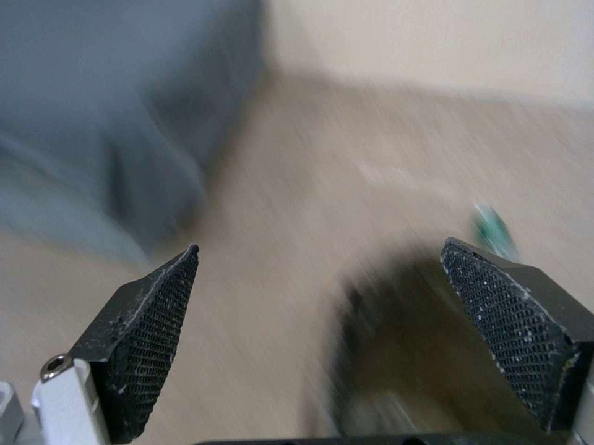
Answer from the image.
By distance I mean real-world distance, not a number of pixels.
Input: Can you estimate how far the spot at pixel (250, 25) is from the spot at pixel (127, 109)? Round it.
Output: Roughly 0.55 m.
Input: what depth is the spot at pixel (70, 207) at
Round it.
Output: Roughly 0.54 m.
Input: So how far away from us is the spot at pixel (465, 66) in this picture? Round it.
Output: Roughly 0.99 m.
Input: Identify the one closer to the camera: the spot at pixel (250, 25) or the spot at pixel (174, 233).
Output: The spot at pixel (174, 233).
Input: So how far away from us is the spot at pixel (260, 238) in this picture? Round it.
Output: Roughly 0.64 m.
